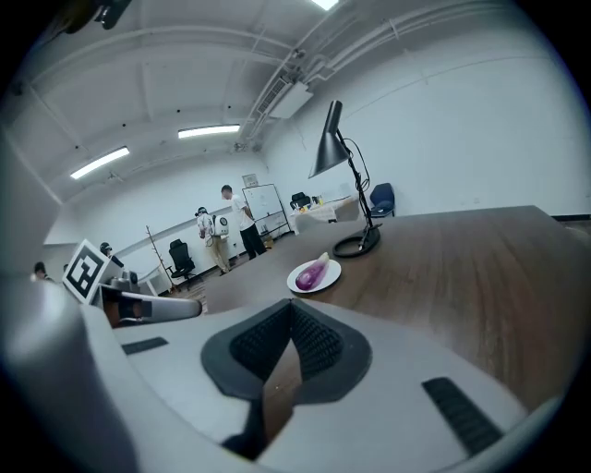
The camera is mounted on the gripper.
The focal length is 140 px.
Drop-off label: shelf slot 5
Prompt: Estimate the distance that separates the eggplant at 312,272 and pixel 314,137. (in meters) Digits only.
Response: 3.22

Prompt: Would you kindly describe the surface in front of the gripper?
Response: It is a brown tabletop with a wood-grain look.

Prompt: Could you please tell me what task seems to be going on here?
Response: Gripping an item on the table

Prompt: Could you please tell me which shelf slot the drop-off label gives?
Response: Shelf slot 5

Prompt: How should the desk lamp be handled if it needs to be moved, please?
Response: Hold it steadily and mind the cord

